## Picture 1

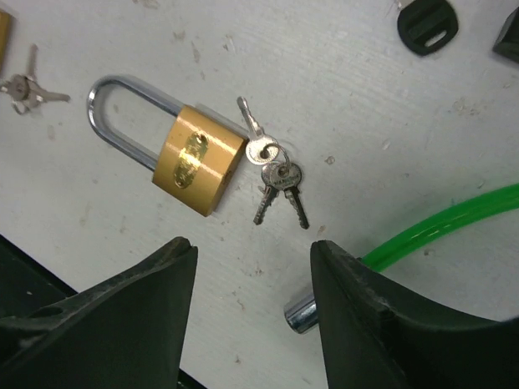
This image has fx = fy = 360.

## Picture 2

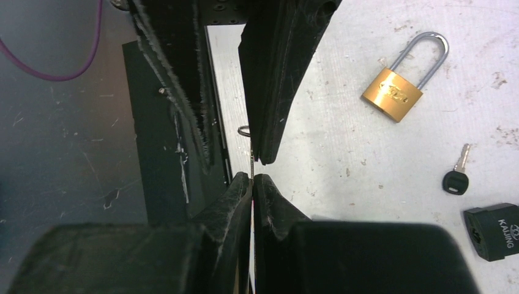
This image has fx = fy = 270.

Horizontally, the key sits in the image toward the right.
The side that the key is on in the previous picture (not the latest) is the right.
